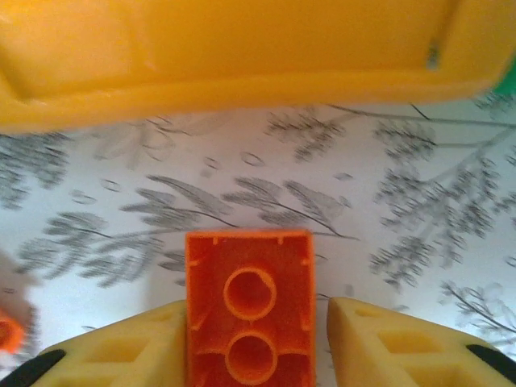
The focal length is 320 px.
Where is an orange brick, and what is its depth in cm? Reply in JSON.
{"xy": [250, 265], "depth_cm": 8.4}
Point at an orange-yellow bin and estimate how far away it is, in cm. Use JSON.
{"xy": [242, 48], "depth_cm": 6.3}
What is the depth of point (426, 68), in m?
0.065
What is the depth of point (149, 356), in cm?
6.1
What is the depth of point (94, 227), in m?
0.103
